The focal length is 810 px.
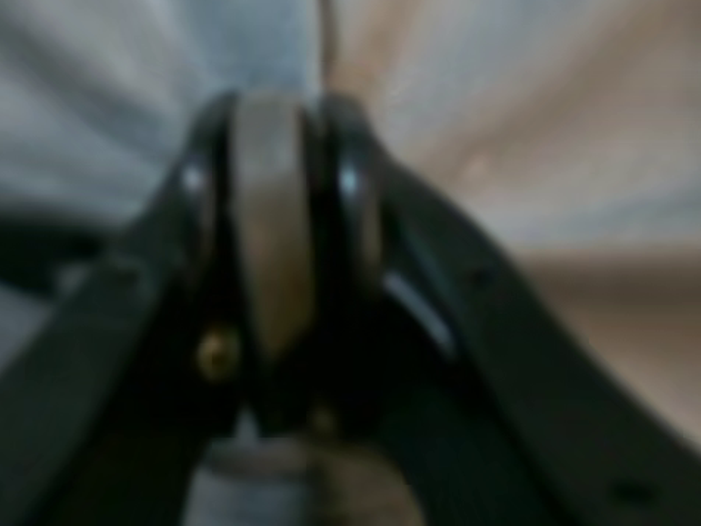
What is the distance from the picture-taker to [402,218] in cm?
9.3

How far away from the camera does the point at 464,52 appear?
155 mm

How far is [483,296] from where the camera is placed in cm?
8.1

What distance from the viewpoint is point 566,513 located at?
0.06 metres

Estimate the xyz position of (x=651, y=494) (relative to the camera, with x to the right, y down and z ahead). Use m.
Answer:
(0.021, 0.016, 0.059)

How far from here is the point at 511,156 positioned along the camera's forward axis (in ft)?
0.51

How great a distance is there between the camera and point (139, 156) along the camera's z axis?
15.1 centimetres

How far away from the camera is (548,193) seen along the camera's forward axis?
0.504 ft

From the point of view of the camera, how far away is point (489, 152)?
6.03 inches

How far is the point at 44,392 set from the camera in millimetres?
67
